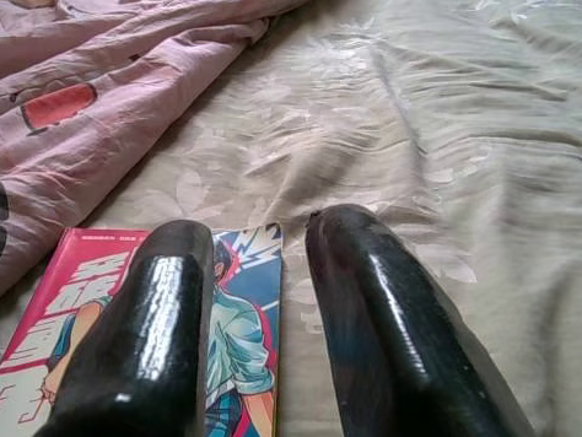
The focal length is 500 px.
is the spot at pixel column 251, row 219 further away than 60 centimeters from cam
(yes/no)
no
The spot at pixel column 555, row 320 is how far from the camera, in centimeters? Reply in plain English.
The depth of the spot at pixel column 555, row 320 is 27.4 centimeters.
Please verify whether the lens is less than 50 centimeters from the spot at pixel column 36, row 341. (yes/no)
yes
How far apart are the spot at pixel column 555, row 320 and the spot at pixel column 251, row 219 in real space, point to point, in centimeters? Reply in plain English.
The distance of the spot at pixel column 555, row 320 from the spot at pixel column 251, row 219 is about 19.0 centimeters.
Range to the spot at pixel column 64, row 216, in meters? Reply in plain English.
The spot at pixel column 64, row 216 has a depth from the camera of 0.315 meters.
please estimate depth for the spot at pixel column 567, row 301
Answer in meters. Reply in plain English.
Looking through the camera, the spot at pixel column 567, row 301 is about 0.285 meters away.
